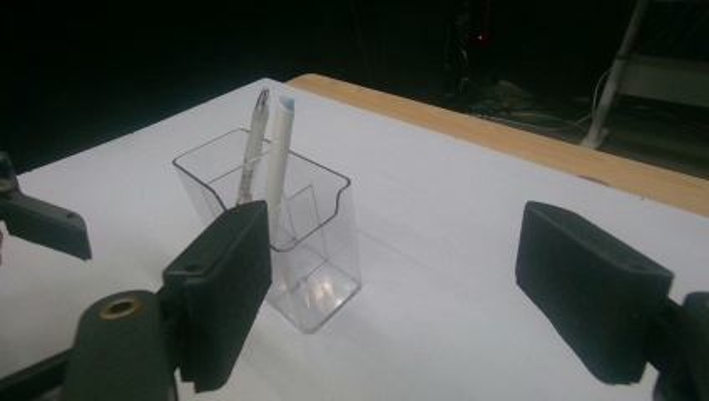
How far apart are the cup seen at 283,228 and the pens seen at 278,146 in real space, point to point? roughly 5.7 centimetres
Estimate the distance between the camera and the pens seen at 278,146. roughly 25.0 centimetres
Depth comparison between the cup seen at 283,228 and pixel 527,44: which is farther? pixel 527,44
